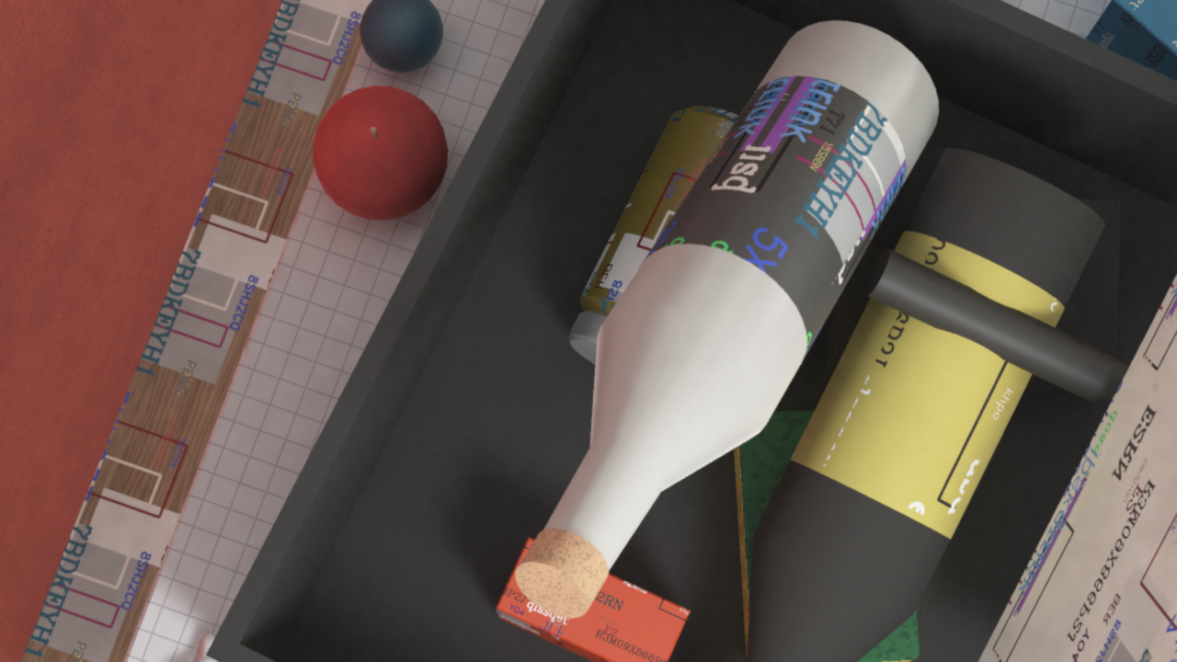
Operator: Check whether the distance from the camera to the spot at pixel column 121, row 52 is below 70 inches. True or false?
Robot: True.
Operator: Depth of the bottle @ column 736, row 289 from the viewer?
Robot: 34.8 inches.
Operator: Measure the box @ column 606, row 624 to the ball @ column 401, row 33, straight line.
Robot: 11.6 inches.
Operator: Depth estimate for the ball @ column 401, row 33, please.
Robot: 42.1 inches.
